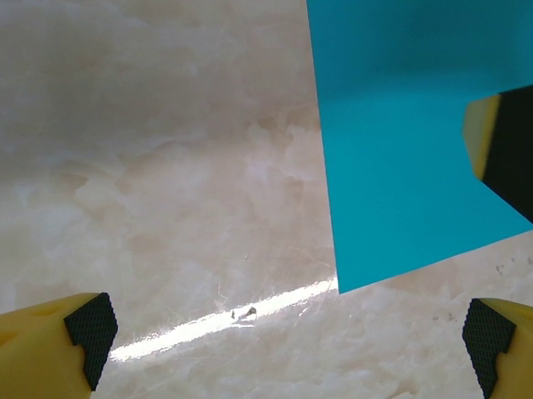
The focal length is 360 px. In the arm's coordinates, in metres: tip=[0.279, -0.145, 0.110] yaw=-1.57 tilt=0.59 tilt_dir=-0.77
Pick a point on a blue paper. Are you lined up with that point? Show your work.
Blue paper: at (417, 38)
Where the gripper would land: (207, 242)
Error right in the picture ≈ 0.131 m
Error up in the picture ≈ 0.121 m
Picture right, in the arm's axes = (cos(yaw), sin(yaw)) = (cos(-1.57), sin(-1.57)) = (0.001, -1.000)
Picture up, in the arm's axes = (-sin(yaw), cos(yaw)) = (1.000, 0.001)
Move = error right × picture right + error up × picture up = 0.131 × (0.001, -1.000) + 0.121 × (1.000, 0.001) = (0.121, -0.131) m
Target = tip + move = (0.279, -0.145) + (0.121, -0.131) = (0.400, -0.276) m
Length of the move = √(0.121² + (-0.131)²) = 0.178 m
Lined up (within 0.02 m)? 0.178 ≥ 0.02, so no
